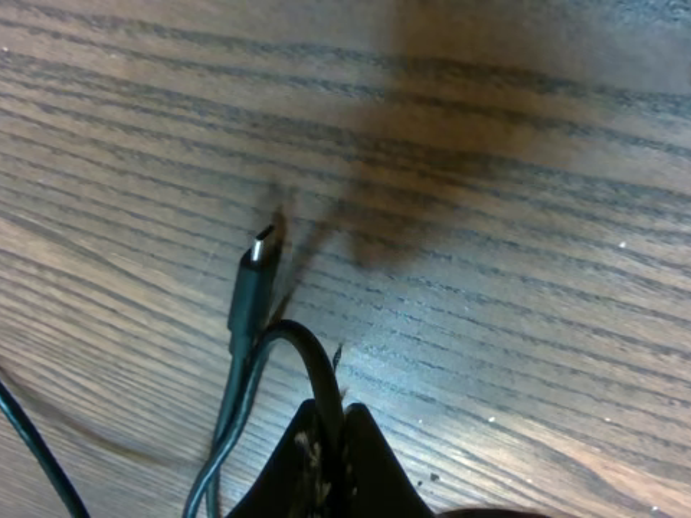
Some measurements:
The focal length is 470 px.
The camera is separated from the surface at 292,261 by 0.118m.
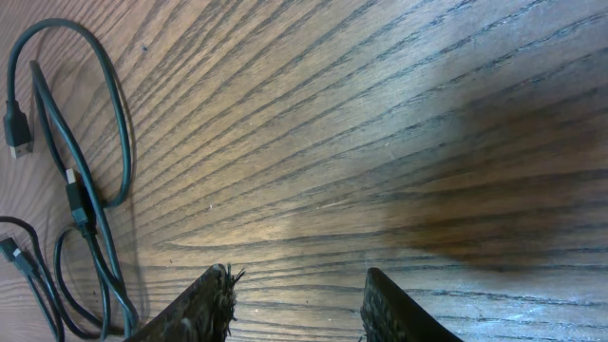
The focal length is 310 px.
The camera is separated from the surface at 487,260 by 0.094m.
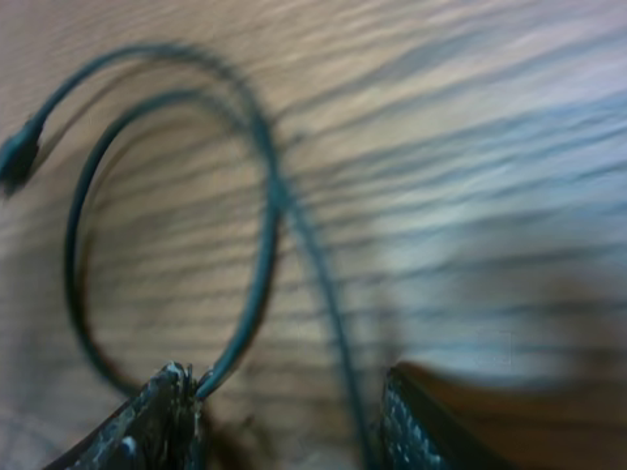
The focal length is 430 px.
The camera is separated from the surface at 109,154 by 0.162m.
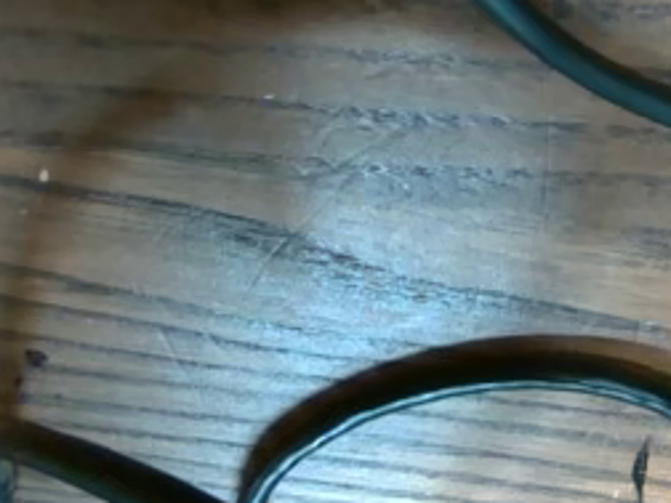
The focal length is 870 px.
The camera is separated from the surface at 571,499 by 0.136m.
